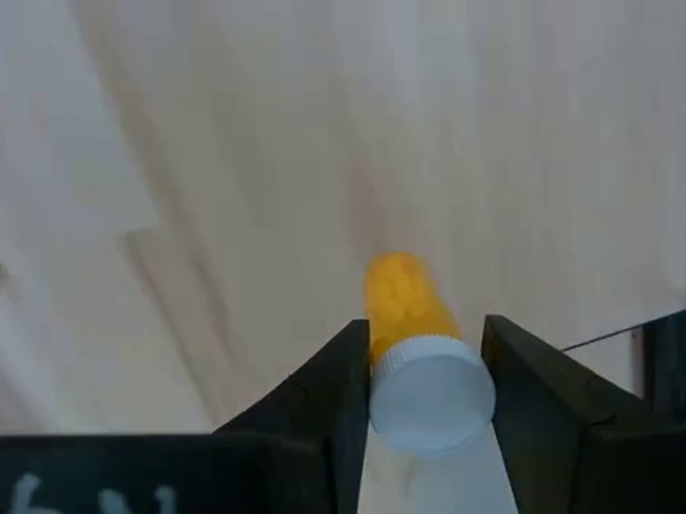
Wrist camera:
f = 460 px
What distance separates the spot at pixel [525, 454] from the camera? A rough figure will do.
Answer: ~8 cm
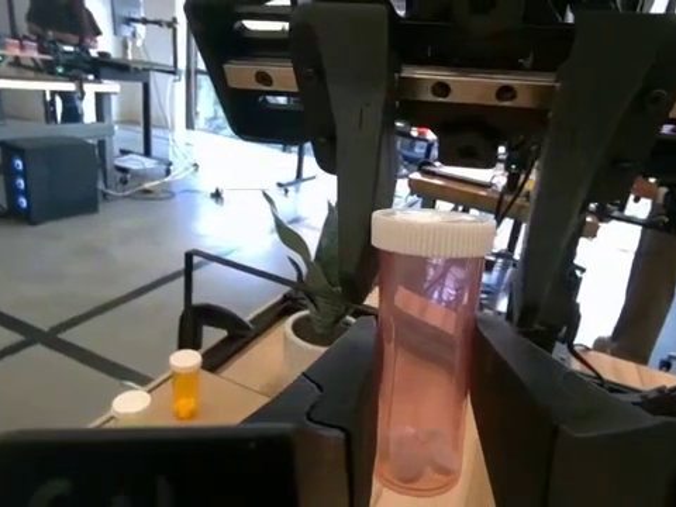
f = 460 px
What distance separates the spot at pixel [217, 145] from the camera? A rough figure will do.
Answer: ~491 cm
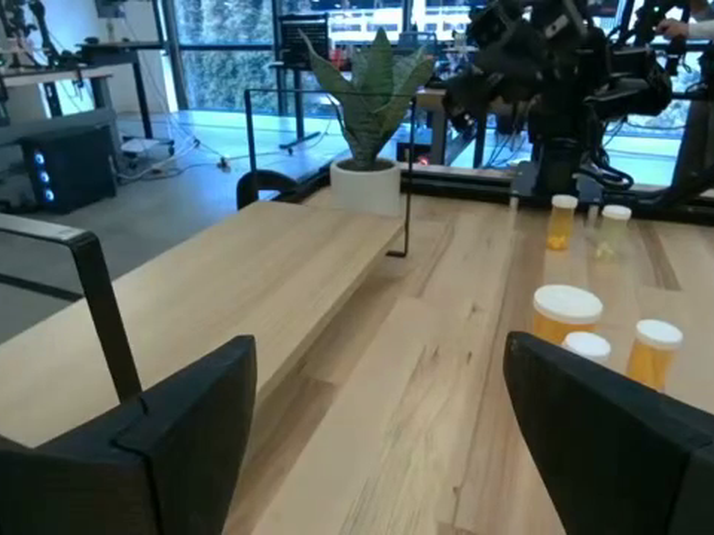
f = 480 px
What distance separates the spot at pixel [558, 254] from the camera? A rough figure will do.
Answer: ~58 cm
